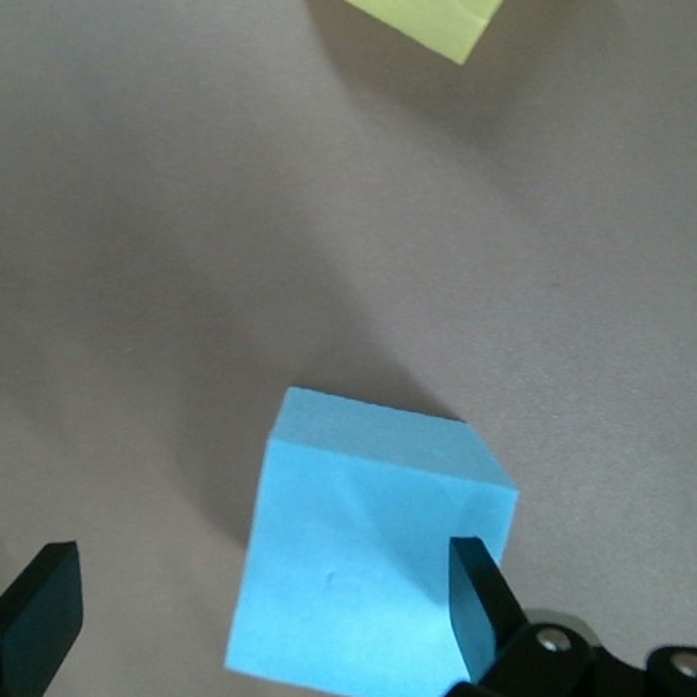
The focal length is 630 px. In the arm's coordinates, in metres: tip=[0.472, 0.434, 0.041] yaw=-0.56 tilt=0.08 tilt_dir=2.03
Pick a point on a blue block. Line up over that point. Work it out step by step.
Blue block: pixel (363, 563)
Going straight down, the gripper lands at: (265, 550)
Error right in the picture ≈ 0.025 m
Error up in the picture ≈ 0.003 m
Picture right, in the arm's axes = (cos(yaw), sin(yaw)) = (cos(-0.56), sin(-0.56)) = (0.847, -0.531)
Picture up, in the arm's axes = (-sin(yaw), cos(yaw)) = (0.531, 0.847)
Move = error right × picture right + error up × picture up = 0.025 × (0.847, -0.531) + 0.003 × (0.531, 0.847) = (0.023, -0.011) m
New position = tip + move = (0.472, 0.434) + (0.023, -0.011) = (0.495, 0.423) m
Length of the move = √(0.023² + (-0.011)²) = 0.025 m
Lined up before the move (within 0.02 m)? 0.025 ≥ 0.02, so no
